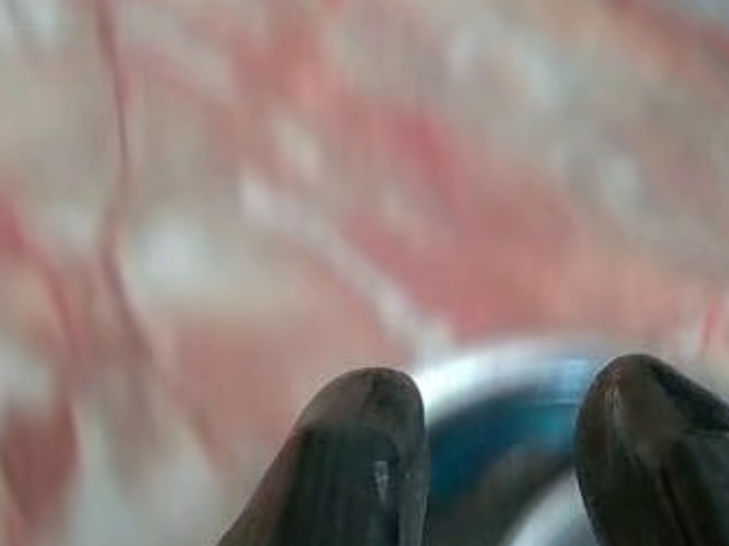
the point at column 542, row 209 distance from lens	0.275 m.
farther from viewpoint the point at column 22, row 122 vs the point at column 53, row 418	The point at column 22, row 122.
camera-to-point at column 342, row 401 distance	0.085 m.
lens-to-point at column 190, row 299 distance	0.191 m.
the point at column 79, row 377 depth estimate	0.167 m.
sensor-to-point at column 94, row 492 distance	0.154 m.
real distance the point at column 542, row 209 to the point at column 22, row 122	0.150 m.
